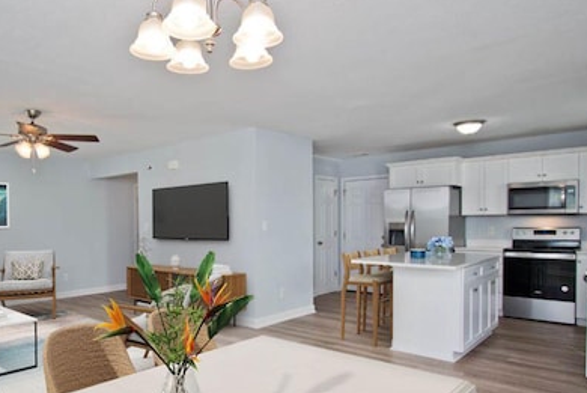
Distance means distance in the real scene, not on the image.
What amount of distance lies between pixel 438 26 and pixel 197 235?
4261mm

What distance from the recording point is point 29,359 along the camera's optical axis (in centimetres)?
402

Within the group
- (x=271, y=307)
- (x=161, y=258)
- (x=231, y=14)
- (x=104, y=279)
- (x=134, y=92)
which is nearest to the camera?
(x=231, y=14)

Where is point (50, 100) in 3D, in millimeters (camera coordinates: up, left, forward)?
(891, 2249, 4156)

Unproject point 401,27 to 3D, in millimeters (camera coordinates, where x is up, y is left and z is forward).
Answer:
(988, -613, 3029)

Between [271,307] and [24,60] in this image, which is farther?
[271,307]

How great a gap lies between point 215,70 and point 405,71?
146 cm

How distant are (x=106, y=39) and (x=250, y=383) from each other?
2.32 metres

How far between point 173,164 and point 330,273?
11.5 feet

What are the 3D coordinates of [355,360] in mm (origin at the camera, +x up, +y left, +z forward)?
(-681, -250, 1947)

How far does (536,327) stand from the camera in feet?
19.5

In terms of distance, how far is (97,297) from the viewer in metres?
7.75

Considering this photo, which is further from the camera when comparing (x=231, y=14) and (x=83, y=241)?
(x=83, y=241)

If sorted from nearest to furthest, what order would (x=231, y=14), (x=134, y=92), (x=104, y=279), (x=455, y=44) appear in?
1. (x=231, y=14)
2. (x=455, y=44)
3. (x=134, y=92)
4. (x=104, y=279)

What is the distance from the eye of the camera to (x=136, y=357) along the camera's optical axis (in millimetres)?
3169

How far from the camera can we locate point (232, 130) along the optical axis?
597 centimetres

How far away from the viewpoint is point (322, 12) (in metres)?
2.75

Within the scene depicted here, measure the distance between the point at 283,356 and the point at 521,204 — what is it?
561 cm

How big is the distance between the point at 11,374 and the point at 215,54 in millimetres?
3112

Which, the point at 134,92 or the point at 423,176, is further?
the point at 423,176

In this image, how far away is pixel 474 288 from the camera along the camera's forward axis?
483cm

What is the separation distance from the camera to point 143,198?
7.24 metres

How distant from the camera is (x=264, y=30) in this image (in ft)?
5.62
